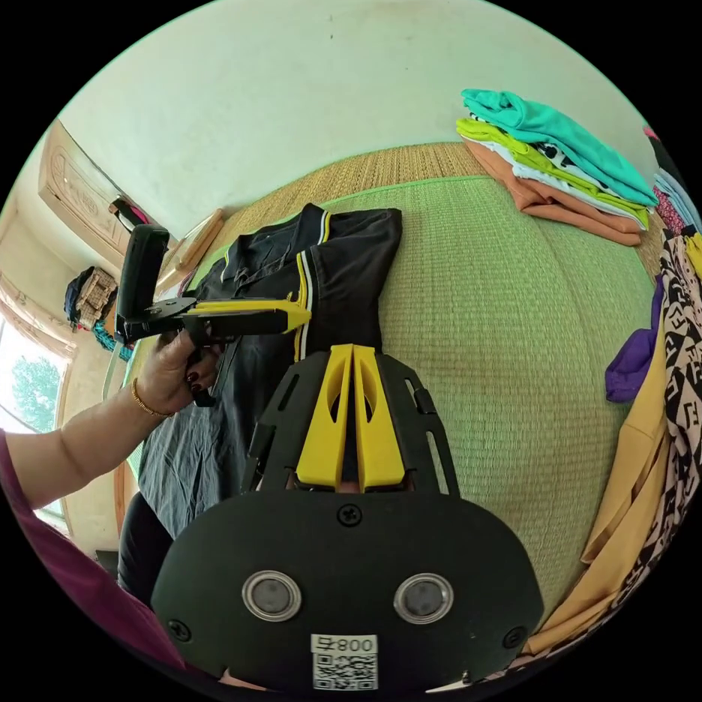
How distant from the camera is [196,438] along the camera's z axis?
0.26 metres

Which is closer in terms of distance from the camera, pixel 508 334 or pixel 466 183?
pixel 508 334

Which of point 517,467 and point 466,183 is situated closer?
point 517,467

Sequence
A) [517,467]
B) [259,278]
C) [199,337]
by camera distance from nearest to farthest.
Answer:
[517,467]
[199,337]
[259,278]

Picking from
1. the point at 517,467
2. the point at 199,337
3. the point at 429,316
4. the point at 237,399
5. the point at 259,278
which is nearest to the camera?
the point at 517,467

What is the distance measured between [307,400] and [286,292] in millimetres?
251

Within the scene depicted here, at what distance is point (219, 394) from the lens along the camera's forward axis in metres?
0.27

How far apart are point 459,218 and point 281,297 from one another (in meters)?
0.28

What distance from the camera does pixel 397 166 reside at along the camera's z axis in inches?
14.06

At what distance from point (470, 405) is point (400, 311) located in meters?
0.12

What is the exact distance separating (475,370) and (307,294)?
0.709 feet

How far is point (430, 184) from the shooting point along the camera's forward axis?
290mm

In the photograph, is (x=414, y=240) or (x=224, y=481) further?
(x=414, y=240)

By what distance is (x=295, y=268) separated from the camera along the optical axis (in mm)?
309

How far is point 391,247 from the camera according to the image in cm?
24.7

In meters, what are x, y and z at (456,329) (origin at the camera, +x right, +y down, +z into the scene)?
(0.101, -0.021, 0.185)

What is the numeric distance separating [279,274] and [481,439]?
1.130 ft

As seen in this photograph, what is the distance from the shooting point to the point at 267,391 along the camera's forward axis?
0.23 meters

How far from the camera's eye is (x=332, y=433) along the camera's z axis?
0.07 metres

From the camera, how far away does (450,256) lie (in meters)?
0.22

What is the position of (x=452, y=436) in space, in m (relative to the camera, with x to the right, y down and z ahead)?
(0.083, 0.069, 0.151)

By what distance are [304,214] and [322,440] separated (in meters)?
0.39

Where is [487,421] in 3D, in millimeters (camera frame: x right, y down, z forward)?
(112, 57, 144)
